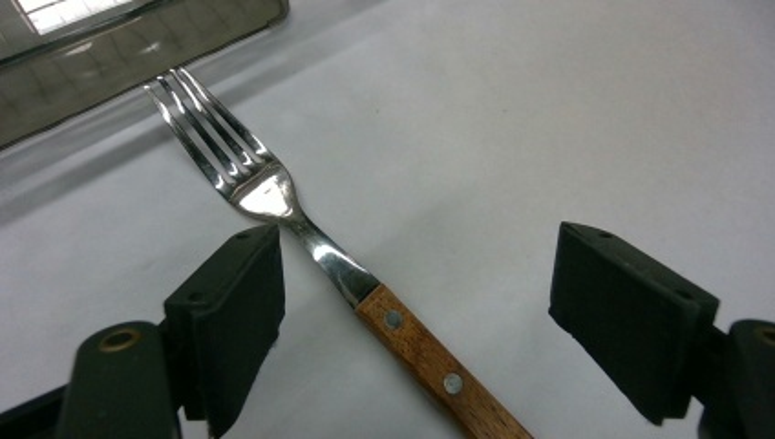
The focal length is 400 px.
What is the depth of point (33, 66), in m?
0.118
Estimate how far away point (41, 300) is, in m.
0.123
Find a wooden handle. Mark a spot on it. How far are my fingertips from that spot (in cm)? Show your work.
Where the fingertips would meet: pixel (423, 242), depth ≈ 11.2 cm
Wooden handle: pixel (483, 416), depth ≈ 12.1 cm
Forward = object depth - fingertip depth = 12.1 - 11.2 = 0.9 cm
Right of the fingertips ≈ 1.9 cm
Down from the fingertips ≈ 5.4 cm
Straight-line distance = √(forward² + right² + down²) = √(0.9² + 1.9² + 5.4²) = 5.8 cm
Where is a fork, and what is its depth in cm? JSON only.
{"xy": [240, 167], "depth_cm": 14.4}
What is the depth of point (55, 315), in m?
0.122
